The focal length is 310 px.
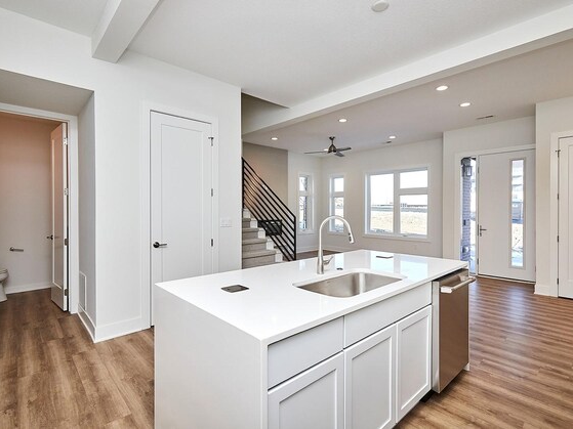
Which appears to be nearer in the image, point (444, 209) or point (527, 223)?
point (527, 223)

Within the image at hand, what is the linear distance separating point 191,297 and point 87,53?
111 inches

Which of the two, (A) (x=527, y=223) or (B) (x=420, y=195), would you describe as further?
(B) (x=420, y=195)

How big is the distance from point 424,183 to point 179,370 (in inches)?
278

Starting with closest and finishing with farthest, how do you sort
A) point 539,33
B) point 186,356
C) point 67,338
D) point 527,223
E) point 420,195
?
point 186,356
point 539,33
point 67,338
point 527,223
point 420,195

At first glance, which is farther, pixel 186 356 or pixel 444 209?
pixel 444 209

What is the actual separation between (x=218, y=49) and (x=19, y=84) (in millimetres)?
1845

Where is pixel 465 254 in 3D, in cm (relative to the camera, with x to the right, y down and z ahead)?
(354, 79, 605)

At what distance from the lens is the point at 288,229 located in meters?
7.18

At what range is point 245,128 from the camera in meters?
5.93

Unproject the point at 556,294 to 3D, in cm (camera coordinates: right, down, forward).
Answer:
(391, 116, 441)

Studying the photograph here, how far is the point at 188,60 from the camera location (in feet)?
11.3

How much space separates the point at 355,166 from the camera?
28.2ft

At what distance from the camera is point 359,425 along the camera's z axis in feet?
4.83

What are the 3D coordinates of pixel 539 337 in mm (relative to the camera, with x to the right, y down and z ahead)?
(2549, 1238, 3064)

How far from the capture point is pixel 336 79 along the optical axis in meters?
3.89

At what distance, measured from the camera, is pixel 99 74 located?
10.1 feet

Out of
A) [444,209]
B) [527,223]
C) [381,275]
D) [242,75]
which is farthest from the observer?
[444,209]

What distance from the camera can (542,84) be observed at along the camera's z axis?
3841mm

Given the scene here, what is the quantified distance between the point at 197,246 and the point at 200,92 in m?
1.84

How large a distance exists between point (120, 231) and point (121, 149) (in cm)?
83

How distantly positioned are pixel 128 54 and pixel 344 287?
3.15 m

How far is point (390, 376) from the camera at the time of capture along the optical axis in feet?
5.50
